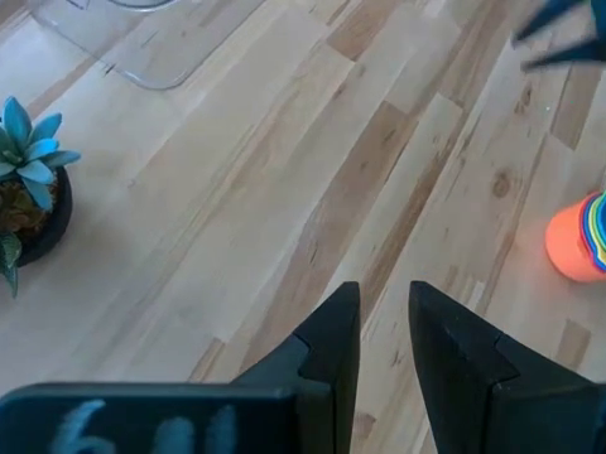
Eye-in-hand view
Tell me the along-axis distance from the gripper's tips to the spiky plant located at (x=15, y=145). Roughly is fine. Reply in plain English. The forward distance from the fingertips along the tool axis to the spiky plant located at (x=15, y=145) is 0.14 m.
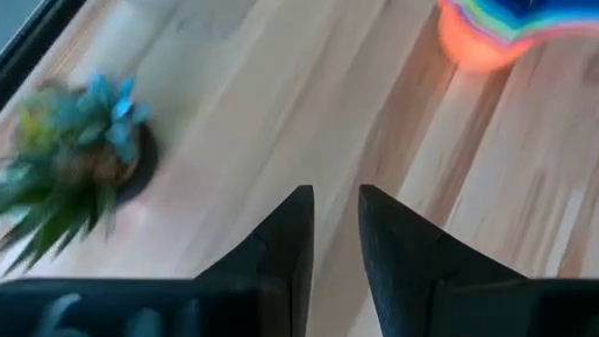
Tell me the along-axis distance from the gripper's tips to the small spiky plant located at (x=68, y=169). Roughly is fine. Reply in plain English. The forward distance from the fingertips along the tool axis to the small spiky plant located at (x=68, y=169) is 0.11 m.
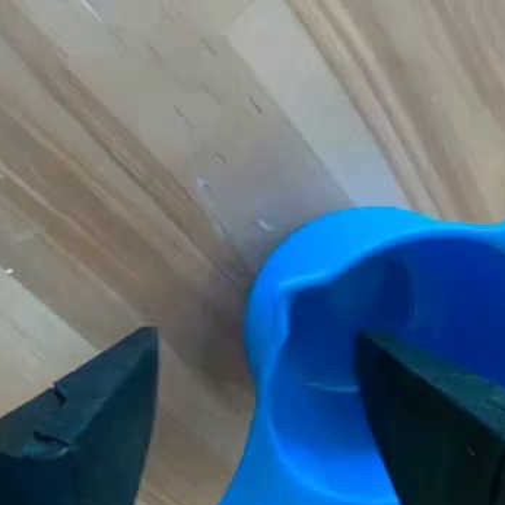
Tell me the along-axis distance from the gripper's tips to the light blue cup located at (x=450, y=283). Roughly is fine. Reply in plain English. The forward distance from the fingertips along the tool axis to the light blue cup located at (x=450, y=283) is 0.03 m.
